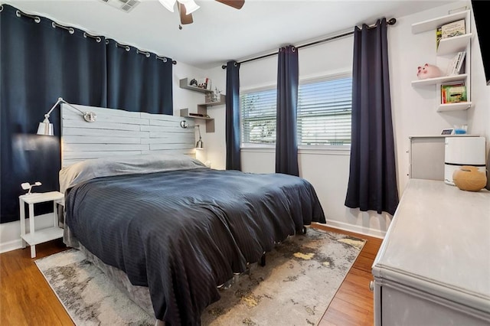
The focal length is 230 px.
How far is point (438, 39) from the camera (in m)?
2.286
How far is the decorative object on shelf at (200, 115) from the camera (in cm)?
412.1
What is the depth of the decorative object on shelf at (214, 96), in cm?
411.5
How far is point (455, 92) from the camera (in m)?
2.176
